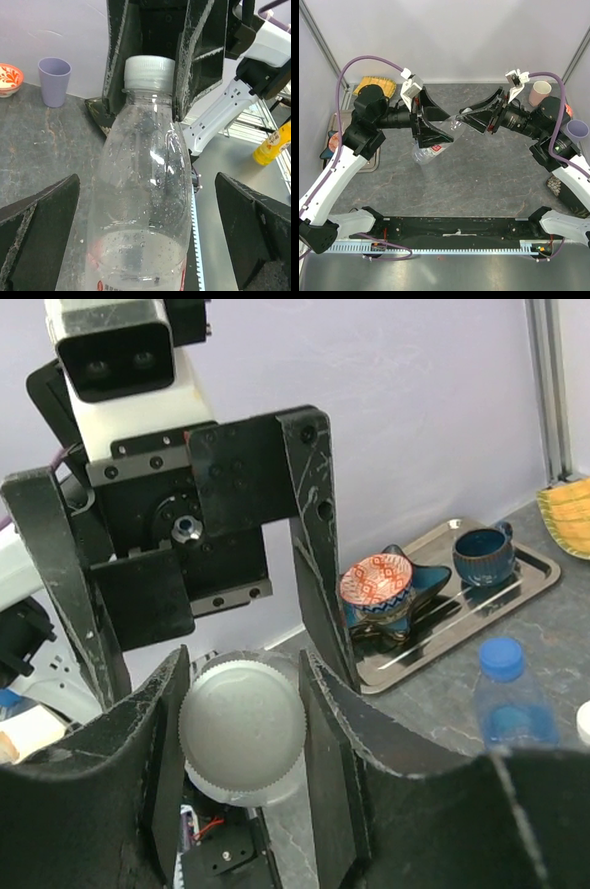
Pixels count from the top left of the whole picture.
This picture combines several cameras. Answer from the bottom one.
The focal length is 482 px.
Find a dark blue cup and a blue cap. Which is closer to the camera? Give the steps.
Dark blue cup: at (483, 555), depth ≈ 74.0 cm
Blue cap: at (502, 659), depth ≈ 37.8 cm
Comparison: 37.8 < 74.0
Closer to the camera: blue cap
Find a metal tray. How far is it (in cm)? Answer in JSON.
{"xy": [453, 622], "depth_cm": 71.4}
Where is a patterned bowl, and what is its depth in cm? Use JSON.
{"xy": [376, 581], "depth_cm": 77.1}
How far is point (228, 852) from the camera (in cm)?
59.4
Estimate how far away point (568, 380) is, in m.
0.763
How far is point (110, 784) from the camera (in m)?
0.060
